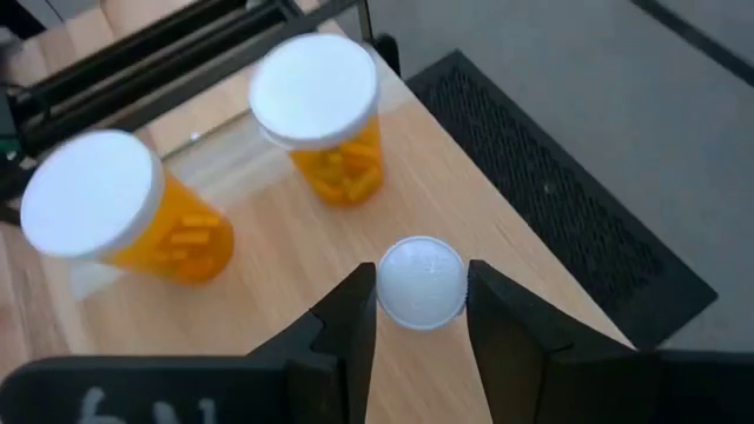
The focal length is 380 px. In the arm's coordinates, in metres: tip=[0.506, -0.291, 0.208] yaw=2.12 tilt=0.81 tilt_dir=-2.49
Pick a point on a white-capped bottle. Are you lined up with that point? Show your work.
White-capped bottle: at (420, 280)
Where the gripper would land if it went straight down: (419, 279)
Error right in the image: about 0.000 m
Error up in the image: about -0.001 m
Image right, in the arm's axes = (cos(yaw), sin(yaw)) = (cos(2.12), sin(2.12)) = (-0.522, 0.853)
Image up, in the arm's axes = (-sin(yaw), cos(yaw)) = (-0.853, -0.522)
Move = error right * image right + error up * image up = 0.000 * (-0.522, 0.853) + (-0.001) * (-0.853, -0.522) = (0.001, 0.001) m
New position = tip + move = (0.506, -0.291) + (0.001, 0.001) = (0.507, -0.290) m
Length of the move = sqrt(0.001^2 + 0.001^2) = 0.001 m
Lined up (within 0.02 m)? 0.001 < 0.02, so yes
